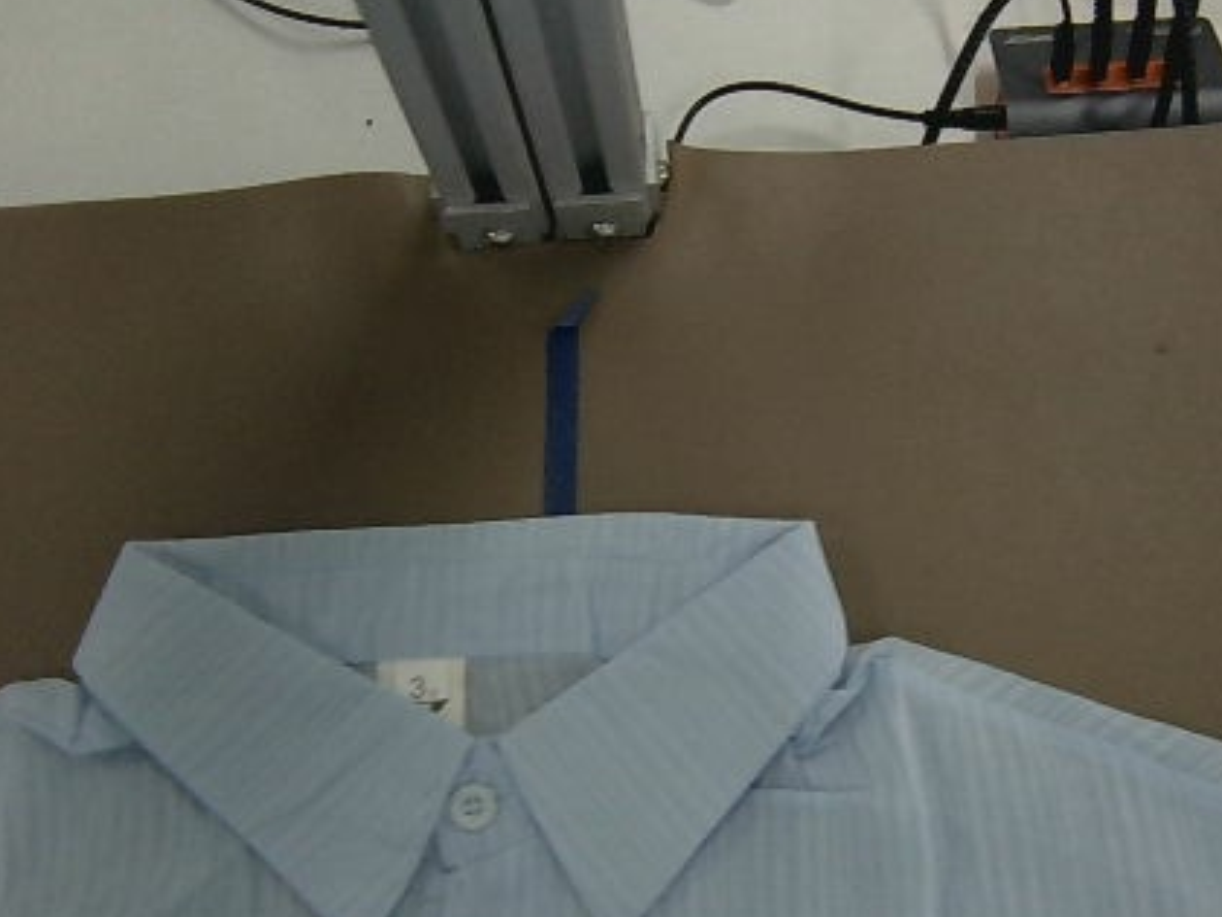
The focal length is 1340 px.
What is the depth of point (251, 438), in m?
0.410
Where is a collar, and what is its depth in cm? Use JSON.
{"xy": [216, 650], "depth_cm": 38.4}
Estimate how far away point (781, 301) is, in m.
0.423
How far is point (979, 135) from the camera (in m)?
0.547
